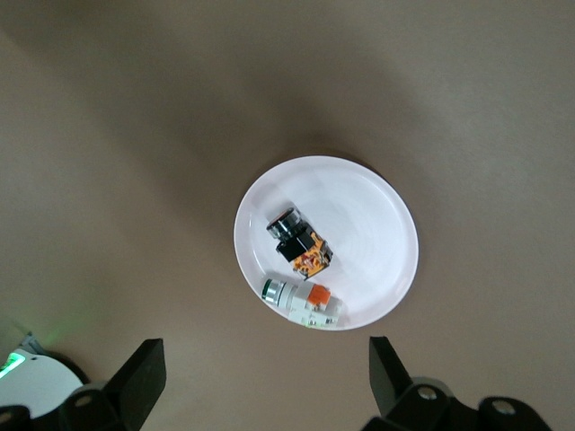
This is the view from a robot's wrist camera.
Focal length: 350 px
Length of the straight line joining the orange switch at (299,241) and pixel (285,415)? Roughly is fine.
~26 centimeters.

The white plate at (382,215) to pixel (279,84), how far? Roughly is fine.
~16 centimeters.

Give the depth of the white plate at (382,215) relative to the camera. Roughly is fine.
~33 centimeters.

